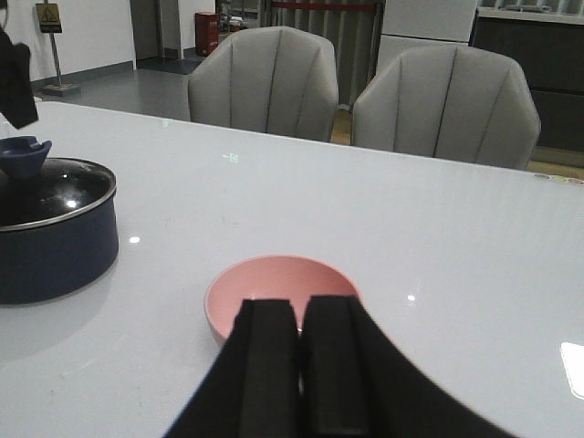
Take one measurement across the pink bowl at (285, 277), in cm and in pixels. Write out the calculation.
True size ≈ 13.2 cm
Opposite edges: (205, 307), (347, 278)
Size in the image = √((347 − 205)² + (307 − 278)²) = 145 px
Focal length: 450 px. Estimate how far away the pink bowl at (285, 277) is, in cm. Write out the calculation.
Distance from the camera = focal length × true size / size in the image = 450 × 13.2 / 145 = 41.0 cm
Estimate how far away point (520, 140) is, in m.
1.138
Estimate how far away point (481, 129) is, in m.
1.227
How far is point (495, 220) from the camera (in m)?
0.672
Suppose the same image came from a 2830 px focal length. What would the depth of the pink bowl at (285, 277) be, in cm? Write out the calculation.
Distance from the camera = focal length × true size / size in the image = 2830 × 13.2 / 145 = 257.6 cm
